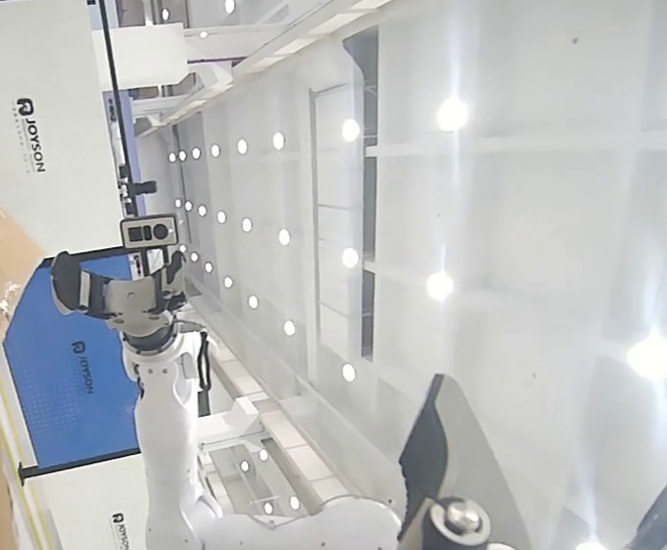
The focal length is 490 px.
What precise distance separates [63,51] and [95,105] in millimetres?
302

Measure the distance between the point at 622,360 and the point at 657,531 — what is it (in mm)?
5008

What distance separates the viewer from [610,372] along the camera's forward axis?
501.1 cm

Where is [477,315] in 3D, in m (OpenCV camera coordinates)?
(1.524, 0.456, 5.772)

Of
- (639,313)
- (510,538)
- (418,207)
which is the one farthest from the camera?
(418,207)

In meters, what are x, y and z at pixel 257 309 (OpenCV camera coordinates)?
(-1.250, 0.558, 8.307)

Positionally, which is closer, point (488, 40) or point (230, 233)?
point (488, 40)

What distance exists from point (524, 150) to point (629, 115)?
83.6 cm

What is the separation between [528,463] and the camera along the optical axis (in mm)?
5545

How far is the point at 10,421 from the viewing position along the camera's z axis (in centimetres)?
274.6

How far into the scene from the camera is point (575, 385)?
204.79 inches

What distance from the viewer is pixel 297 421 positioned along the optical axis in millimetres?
7318

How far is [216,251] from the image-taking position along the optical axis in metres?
8.62

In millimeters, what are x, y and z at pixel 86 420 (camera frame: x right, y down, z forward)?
(-1669, 976, 2975)

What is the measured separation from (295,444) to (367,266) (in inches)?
106.13

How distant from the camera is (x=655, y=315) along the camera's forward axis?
4.76 metres

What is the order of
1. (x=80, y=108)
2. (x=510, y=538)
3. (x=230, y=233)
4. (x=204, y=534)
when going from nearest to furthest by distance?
1. (x=510, y=538)
2. (x=204, y=534)
3. (x=80, y=108)
4. (x=230, y=233)

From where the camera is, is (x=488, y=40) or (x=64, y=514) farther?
(x=488, y=40)

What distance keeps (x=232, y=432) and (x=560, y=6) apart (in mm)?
5699

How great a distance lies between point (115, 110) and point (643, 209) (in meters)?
4.25

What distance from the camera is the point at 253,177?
7.96 metres

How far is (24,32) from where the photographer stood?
2405 mm

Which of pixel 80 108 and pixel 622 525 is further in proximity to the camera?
pixel 622 525
